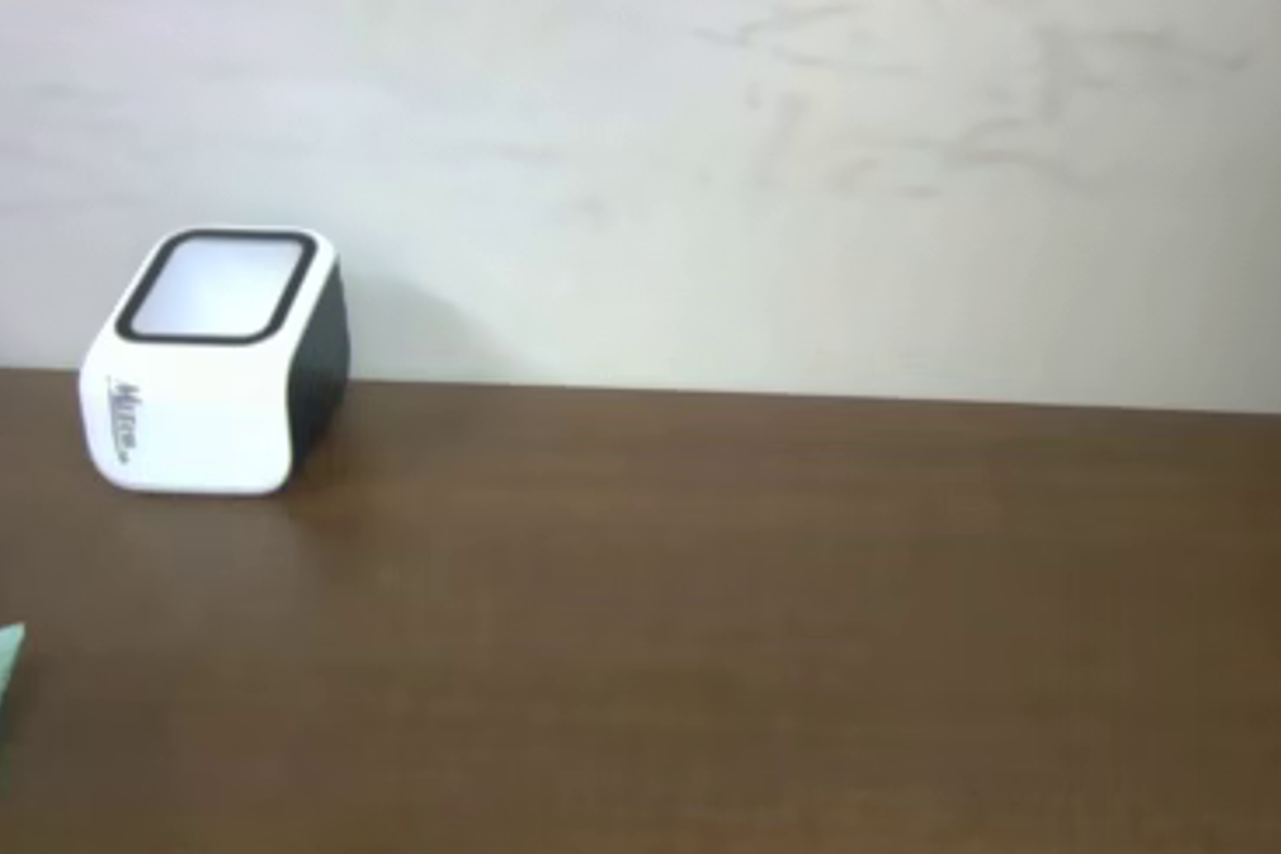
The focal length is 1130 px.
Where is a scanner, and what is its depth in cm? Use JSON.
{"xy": [210, 362], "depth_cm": 48.6}
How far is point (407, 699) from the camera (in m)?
0.390
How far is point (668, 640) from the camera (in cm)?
42.6
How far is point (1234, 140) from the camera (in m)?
0.569
